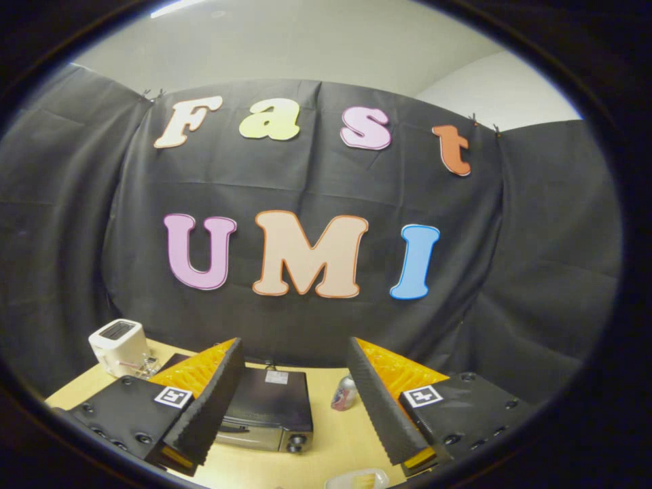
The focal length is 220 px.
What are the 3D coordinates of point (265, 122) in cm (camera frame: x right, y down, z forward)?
(-22.1, -55.1, 72.4)

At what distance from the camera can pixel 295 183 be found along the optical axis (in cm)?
72.4

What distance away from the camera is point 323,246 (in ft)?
2.399

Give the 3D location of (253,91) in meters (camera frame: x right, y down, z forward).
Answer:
(-0.289, -0.781, 0.711)

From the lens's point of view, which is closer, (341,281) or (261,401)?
(261,401)

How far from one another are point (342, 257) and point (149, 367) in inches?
33.62

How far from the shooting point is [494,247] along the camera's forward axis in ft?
2.740

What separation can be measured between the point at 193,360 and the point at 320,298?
676 millimetres

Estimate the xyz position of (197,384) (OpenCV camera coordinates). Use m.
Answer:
(-0.056, 0.073, 0.068)

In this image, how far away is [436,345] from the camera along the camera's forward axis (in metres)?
0.861

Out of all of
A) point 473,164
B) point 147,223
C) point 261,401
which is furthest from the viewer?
point 473,164

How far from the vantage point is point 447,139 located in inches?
31.33

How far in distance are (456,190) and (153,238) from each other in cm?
125.5

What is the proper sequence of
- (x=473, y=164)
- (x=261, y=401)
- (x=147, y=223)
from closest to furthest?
(x=261, y=401) → (x=147, y=223) → (x=473, y=164)

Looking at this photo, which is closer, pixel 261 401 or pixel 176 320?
pixel 261 401

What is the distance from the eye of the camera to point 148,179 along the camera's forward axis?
676 mm

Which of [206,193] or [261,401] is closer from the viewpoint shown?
[261,401]

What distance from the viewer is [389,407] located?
0.061 metres

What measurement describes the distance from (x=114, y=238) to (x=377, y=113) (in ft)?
4.311

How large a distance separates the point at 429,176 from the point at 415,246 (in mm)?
324

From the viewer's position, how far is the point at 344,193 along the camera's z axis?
742mm

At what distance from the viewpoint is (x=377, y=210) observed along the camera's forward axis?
75.6 centimetres

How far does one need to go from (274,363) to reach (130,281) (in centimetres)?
75.2
